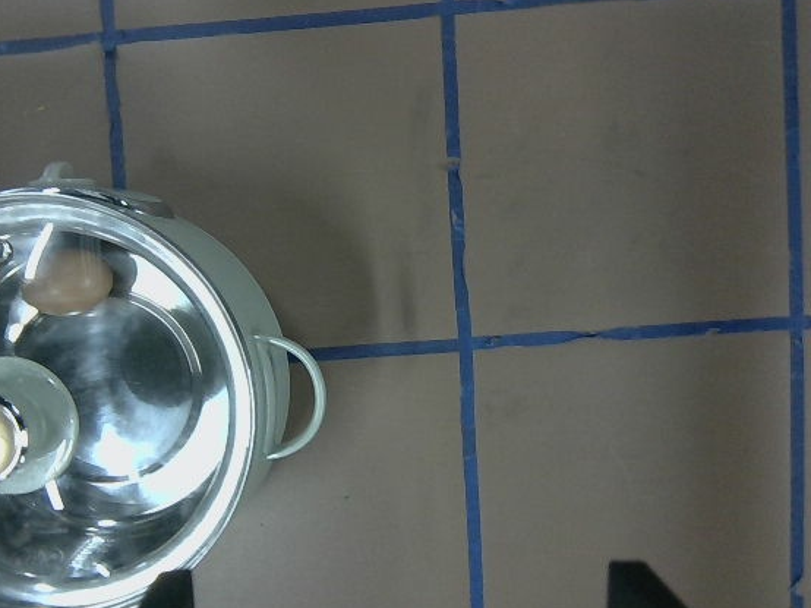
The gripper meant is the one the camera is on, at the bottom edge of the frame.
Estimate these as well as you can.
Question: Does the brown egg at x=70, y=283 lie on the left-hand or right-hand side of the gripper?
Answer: Relative to the gripper, the brown egg at x=70, y=283 is on the left.

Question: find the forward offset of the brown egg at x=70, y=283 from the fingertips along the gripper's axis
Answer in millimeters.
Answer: Looking down the gripper's axis, the fingertips are behind the brown egg at x=70, y=283 by 281 millimeters.

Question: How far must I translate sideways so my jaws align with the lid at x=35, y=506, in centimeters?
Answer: The lateral offset of the lid at x=35, y=506 from the gripper fingertips is 21.5 centimeters to the left.

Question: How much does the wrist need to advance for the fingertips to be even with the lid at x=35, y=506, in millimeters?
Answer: The forward offset of the lid at x=35, y=506 from the gripper's fingertips along the gripper's axis is 276 millimeters.

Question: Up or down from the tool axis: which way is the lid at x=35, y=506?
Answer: To aim directly at the lid at x=35, y=506, the end effector must shift, in its own frame, down.

